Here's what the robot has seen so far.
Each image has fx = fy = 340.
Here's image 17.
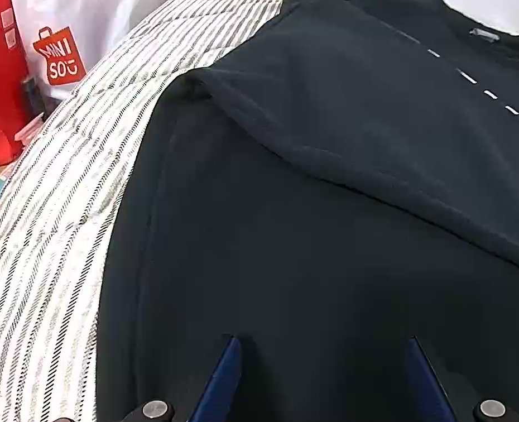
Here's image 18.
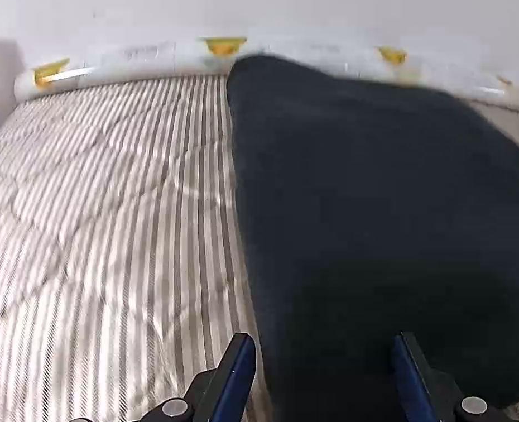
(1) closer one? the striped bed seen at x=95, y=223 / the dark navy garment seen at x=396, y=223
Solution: the dark navy garment
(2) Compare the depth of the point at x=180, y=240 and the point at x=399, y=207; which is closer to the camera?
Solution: the point at x=399, y=207
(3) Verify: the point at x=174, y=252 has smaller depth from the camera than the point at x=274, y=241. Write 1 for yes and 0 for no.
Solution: 0
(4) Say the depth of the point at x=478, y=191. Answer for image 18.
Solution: 17.4 cm
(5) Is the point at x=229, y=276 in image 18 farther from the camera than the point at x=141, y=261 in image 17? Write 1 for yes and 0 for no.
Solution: 1
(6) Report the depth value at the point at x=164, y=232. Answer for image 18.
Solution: 21.9 cm
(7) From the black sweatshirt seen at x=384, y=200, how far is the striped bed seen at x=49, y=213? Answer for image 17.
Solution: 18.4 cm
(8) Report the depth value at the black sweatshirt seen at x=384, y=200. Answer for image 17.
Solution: 16.4 cm
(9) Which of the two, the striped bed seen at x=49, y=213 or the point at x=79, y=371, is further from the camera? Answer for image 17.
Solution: the striped bed seen at x=49, y=213
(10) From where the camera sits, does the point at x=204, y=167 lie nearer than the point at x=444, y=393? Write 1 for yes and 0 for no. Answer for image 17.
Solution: 0
